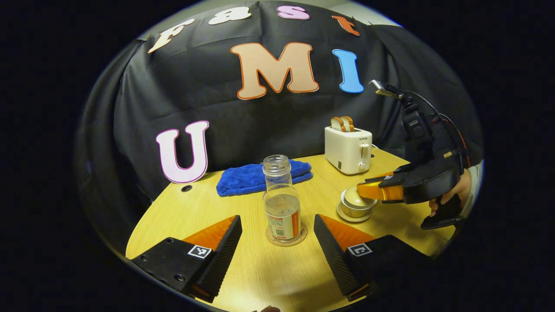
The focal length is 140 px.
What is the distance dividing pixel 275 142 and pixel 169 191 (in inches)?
20.24

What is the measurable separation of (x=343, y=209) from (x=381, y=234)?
0.382 ft

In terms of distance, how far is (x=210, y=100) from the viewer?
459 millimetres

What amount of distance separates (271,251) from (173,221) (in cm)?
27.8

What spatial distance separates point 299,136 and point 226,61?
1.632 ft

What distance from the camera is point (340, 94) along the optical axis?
0.543m

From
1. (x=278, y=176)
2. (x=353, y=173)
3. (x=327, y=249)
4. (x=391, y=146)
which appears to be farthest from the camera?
(x=391, y=146)

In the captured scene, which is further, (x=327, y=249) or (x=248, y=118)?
(x=248, y=118)

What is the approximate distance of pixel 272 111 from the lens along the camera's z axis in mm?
533

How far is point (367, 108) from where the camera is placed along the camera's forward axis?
1.883ft

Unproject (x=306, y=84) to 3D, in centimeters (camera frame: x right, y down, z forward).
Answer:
(12.5, -35.4, 50.3)

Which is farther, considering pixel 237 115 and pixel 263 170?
pixel 237 115

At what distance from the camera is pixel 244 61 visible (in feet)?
1.326

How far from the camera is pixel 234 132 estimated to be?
0.543 metres

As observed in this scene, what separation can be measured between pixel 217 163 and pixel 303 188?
404 mm

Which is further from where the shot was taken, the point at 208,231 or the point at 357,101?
the point at 357,101

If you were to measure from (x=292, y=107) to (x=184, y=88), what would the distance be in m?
0.476

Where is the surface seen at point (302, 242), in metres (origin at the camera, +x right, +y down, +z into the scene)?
(0.048, 0.180, 0.213)

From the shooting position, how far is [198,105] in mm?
457

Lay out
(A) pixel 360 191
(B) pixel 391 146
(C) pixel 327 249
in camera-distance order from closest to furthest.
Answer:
(C) pixel 327 249 < (A) pixel 360 191 < (B) pixel 391 146

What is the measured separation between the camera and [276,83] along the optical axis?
18.84 inches

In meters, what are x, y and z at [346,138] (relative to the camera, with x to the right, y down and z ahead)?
(0.219, -0.069, 0.397)

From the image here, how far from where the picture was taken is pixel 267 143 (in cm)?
59.3
